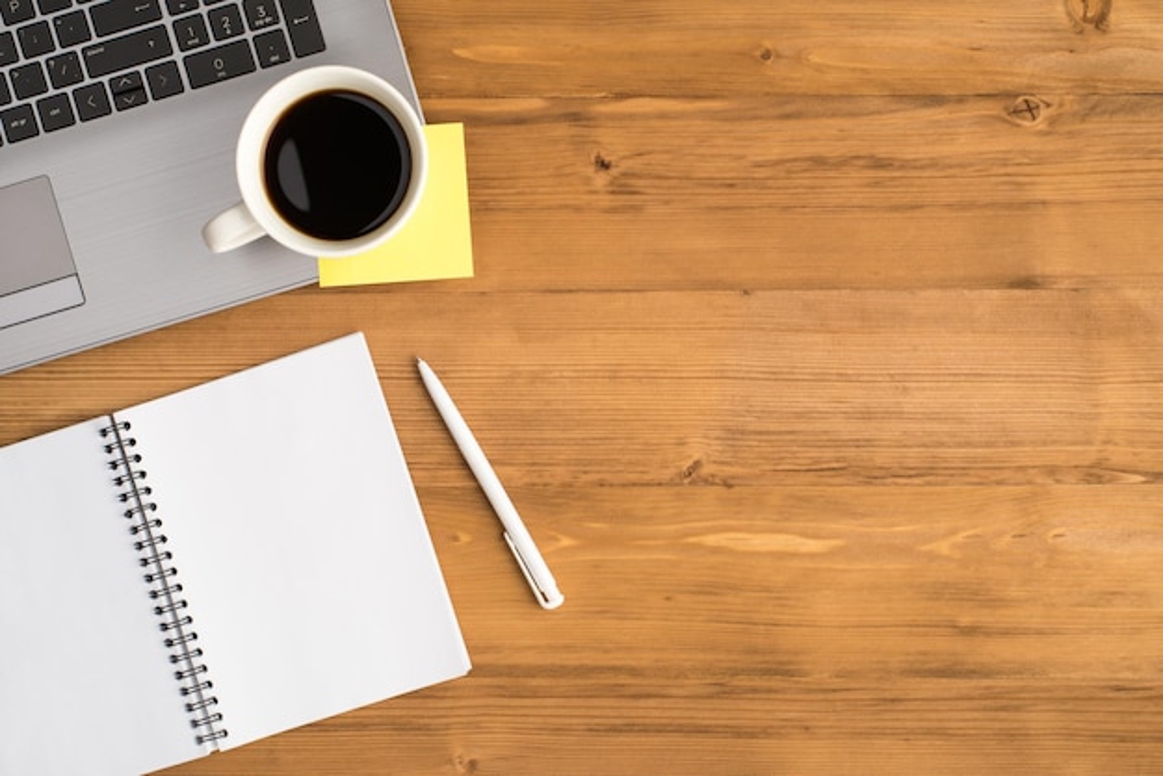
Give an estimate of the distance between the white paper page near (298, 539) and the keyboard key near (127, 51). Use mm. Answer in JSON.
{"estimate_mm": 246}

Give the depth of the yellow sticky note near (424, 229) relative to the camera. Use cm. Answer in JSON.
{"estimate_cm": 78.1}

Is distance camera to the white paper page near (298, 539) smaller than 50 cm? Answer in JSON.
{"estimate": false}

